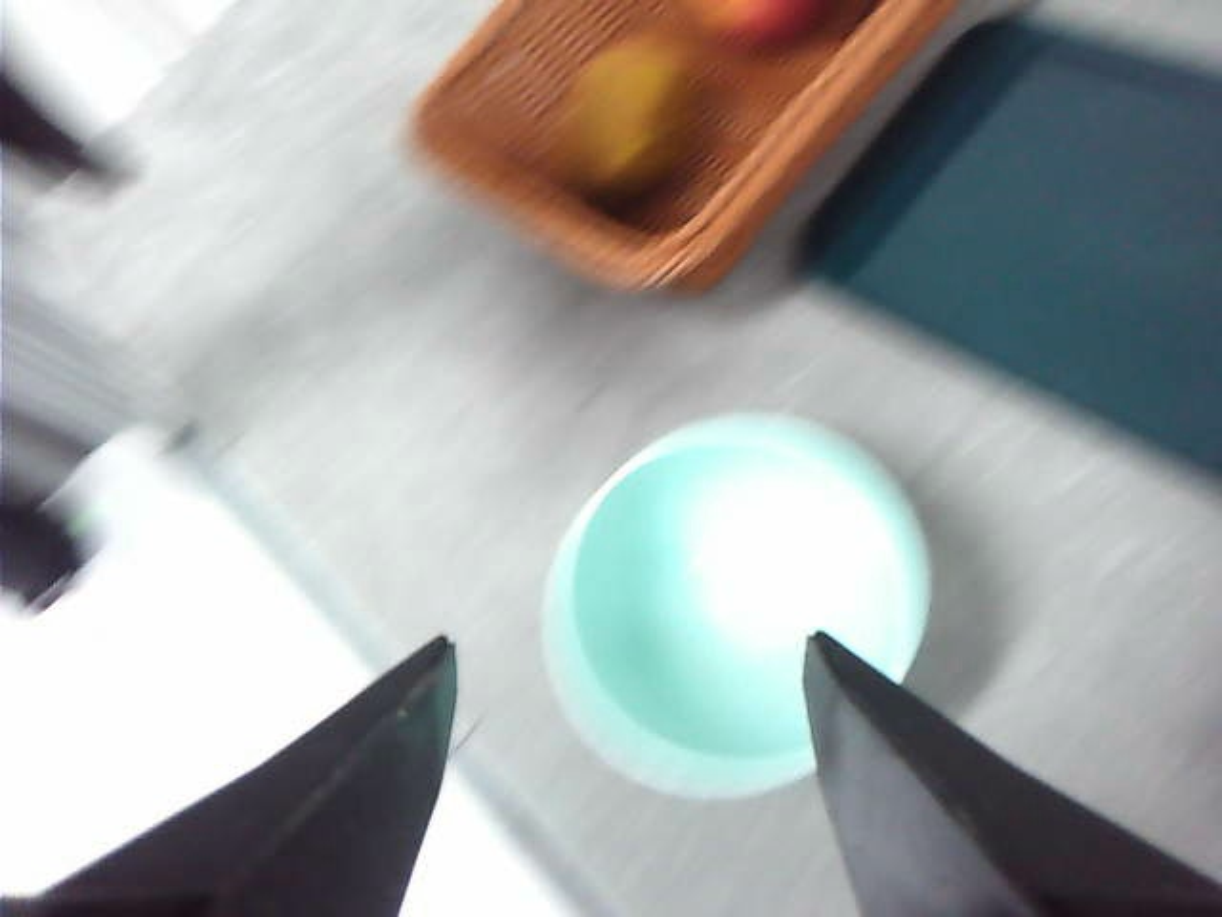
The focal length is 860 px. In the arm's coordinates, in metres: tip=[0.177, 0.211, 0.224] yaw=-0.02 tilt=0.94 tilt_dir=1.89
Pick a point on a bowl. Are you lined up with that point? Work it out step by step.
Bowl: at (736, 602)
Where the gripper would land if lowered straight down: (867, 813)
Gap right in the image: about -0.040 m
Gap up in the image: about 0.075 m
Image right, in the arm's axes = (cos(yaw), sin(yaw)) = (cos(-0.02), sin(-0.02)) = (1.000, -0.020)
Image up, in the arm's axes = (-sin(yaw), cos(yaw)) = (0.020, 1.000)
Move = gap right * image right + gap up * image up = -0.040 * (1.000, -0.020) + 0.075 * (0.020, 1.000) = (-0.038, 0.076) m
New position = tip + move = (0.177, 0.211) + (-0.038, 0.076) = (0.139, 0.287) m
Length of the move = sqrt((-0.038)^2 + 0.076^2) = 0.085 m
Lined up (within 0.02 m)? 0.085 >= 0.02, so no
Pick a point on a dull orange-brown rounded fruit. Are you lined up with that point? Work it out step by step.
Dull orange-brown rounded fruit: at (631, 113)
Where the gripper would land if lowered straight down: (867, 813)
Gap right in the image: about -0.058 m
Gap up in the image: about 0.280 m
Image right, in the arm's axes = (cos(yaw), sin(yaw)) = (cos(-0.02), sin(-0.02)) = (1.000, -0.020)
Image up, in the arm's axes = (-sin(yaw), cos(yaw)) = (0.020, 1.000)
Move = gap right * image right + gap up * image up = -0.058 * (1.000, -0.020) + 0.280 * (0.020, 1.000) = (-0.052, 0.281) m
New position = tip + move = (0.177, 0.211) + (-0.052, 0.281) = (0.125, 0.492) m
Length of the move = sqrt((-0.052)^2 + 0.281^2) = 0.286 m
Lined up (within 0.02 m)? 0.286 >= 0.02, so no
